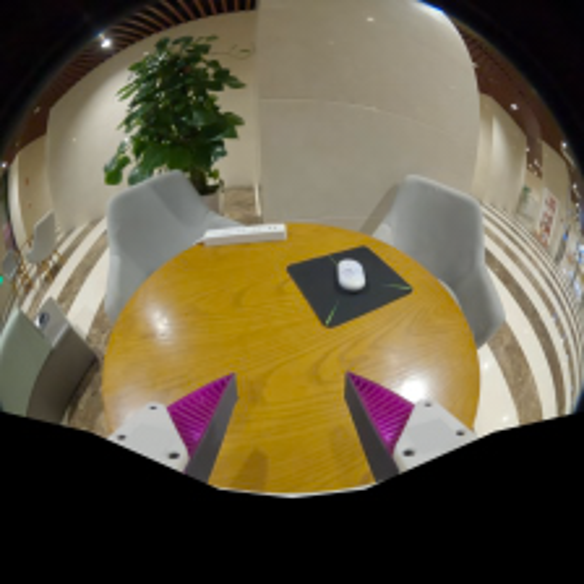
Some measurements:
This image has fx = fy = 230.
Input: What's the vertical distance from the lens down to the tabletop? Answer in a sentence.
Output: The camera is at 13.5 inches.
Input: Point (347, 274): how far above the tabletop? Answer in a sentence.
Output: It's 1.0 inches up.
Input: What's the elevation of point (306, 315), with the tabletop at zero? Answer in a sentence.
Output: It's 0.0 inches up.
